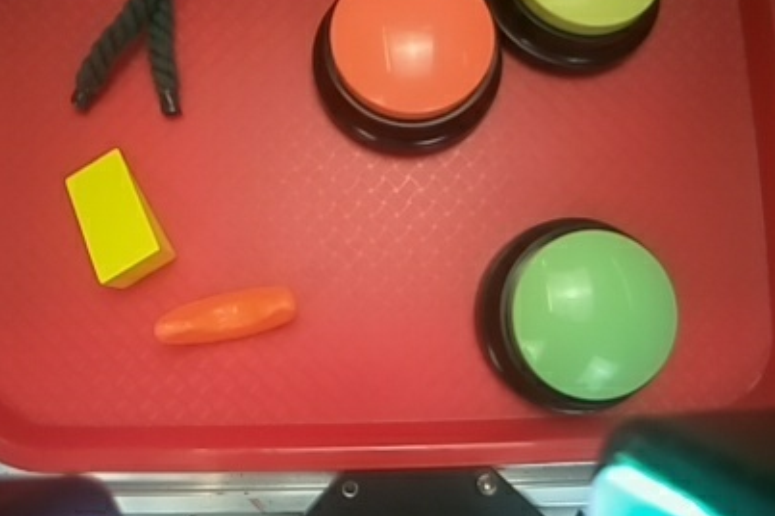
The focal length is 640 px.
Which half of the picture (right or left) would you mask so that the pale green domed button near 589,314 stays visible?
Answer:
left
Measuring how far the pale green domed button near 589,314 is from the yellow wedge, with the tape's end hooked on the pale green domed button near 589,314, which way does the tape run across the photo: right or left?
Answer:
left
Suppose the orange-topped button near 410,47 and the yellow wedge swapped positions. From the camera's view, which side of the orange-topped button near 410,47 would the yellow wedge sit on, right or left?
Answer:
right
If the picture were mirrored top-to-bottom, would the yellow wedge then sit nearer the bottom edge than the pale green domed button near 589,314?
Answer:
yes
